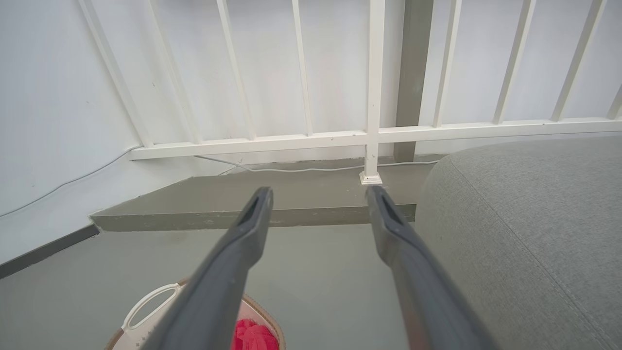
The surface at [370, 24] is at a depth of 61.0 cm.
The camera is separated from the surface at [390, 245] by 8.0 cm.
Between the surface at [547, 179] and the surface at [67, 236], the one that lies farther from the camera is the surface at [67, 236].
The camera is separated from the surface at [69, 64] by 66.7 cm.
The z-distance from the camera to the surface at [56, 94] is 67.1 cm.
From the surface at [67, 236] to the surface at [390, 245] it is 116.4 cm.
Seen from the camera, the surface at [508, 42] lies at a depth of 76.3 cm.
